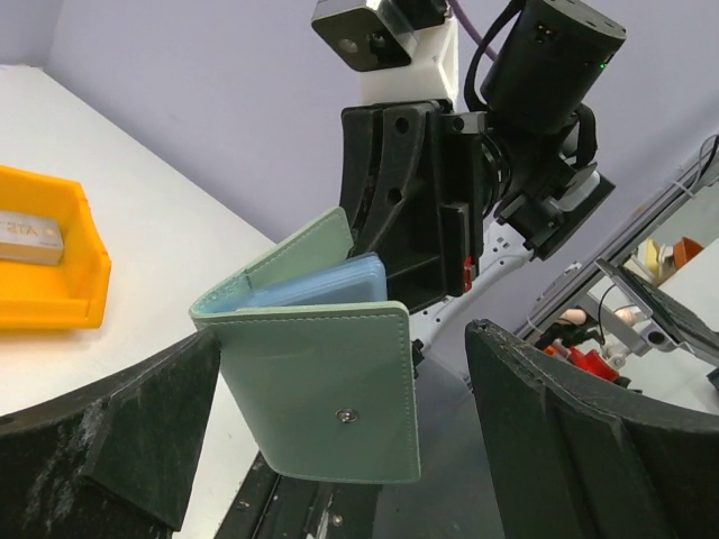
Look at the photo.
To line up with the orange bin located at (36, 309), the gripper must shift left.
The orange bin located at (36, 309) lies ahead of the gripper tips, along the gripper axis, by 15.2 centimeters.
